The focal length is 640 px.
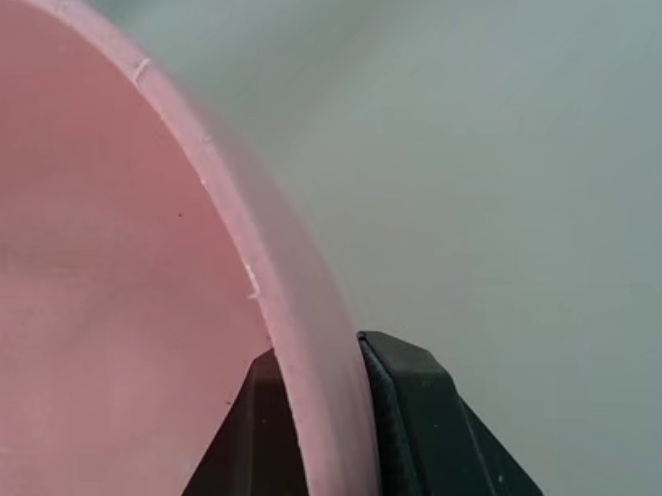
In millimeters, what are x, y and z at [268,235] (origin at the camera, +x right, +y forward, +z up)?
(-6, 61, 1)

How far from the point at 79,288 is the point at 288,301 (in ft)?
0.28

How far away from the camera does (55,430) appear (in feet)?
0.45

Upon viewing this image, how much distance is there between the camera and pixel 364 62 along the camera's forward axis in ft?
0.58

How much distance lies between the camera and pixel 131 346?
12.9cm

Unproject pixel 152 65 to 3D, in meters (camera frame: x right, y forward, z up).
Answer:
(-0.018, 0.065, 0.018)

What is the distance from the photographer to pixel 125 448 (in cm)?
13.2

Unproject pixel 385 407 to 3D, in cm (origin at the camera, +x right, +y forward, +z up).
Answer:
(0.6, 6.9, -1.8)

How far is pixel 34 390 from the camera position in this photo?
0.14m

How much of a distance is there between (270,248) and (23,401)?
0.11 meters

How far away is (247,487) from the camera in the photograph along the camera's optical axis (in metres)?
0.06

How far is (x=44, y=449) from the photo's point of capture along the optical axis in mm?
138

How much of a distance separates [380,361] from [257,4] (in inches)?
6.31

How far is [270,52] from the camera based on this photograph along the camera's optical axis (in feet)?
0.64

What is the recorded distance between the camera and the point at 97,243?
12.4cm

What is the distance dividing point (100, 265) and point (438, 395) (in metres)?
0.08
